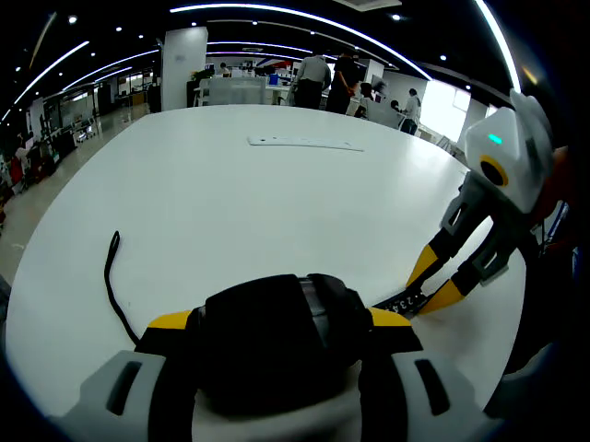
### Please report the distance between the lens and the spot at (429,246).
Around 147 mm.

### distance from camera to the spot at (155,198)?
Around 208 mm.

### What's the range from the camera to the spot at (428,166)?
Around 543 mm.

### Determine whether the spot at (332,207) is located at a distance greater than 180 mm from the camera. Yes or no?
Yes.

